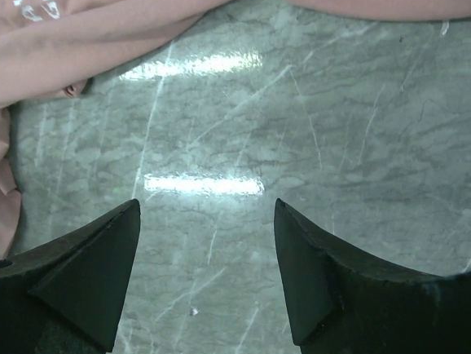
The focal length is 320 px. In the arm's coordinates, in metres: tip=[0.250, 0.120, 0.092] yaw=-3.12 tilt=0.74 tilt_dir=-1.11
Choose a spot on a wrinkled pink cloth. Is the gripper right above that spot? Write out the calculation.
Wrinkled pink cloth: pixel (41, 33)
Going straight down, the gripper lands at: (253, 171)
Error right in the picture ≈ -0.151 m
Error up in the picture ≈ 0.096 m
Picture right, in the arm's axes = (cos(yaw), sin(yaw)) = (cos(-3.12), sin(-3.12)) = (-1.000, -0.022)
Picture up, in the arm's axes = (-sin(yaw), cos(yaw)) = (0.022, -1.000)
Move = error right × picture right + error up × picture up = -0.151 × (-1.000, -0.022) + 0.096 × (0.022, -1.000) = (0.153, -0.093) m
Goal = tip + move = (0.250, 0.120) + (0.153, -0.093) = (0.403, 0.027) m
Length of the move = √(0.153² + (-0.093)²) = 0.179 m
Lined up (within 0.02 m)? 0.179 ≥ 0.02, so no
